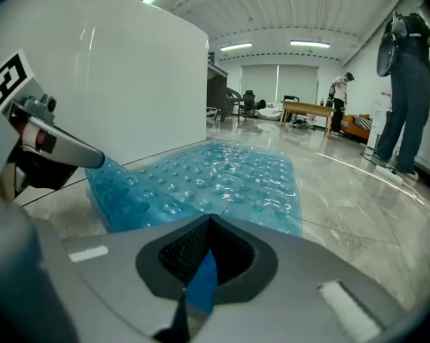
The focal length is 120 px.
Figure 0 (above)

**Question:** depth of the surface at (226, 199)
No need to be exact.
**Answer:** Looking through the camera, the surface at (226, 199) is about 9 in away.

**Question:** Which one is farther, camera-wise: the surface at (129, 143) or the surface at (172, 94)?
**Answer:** Of the surface at (129, 143) and the surface at (172, 94), the one farther from the camera is the surface at (172, 94).

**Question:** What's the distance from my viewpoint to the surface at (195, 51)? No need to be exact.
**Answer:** The camera's distance to the surface at (195, 51) comes out to 14 in.

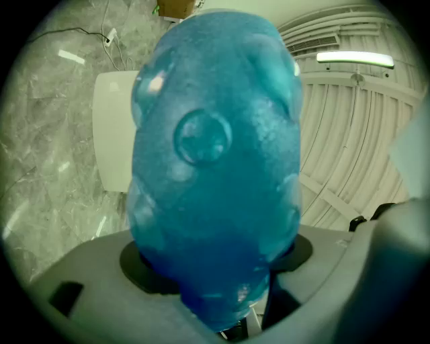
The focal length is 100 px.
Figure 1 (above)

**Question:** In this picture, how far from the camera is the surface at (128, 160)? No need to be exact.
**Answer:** The surface at (128, 160) lies at roughly 36 in from the camera.

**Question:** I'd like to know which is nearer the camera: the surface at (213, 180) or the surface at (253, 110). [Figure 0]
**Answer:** Of the surface at (213, 180) and the surface at (253, 110), the camera is closer to the surface at (213, 180).

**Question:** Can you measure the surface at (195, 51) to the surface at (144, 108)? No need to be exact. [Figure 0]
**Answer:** The surface at (195, 51) and the surface at (144, 108) sit about 14 in from each other.

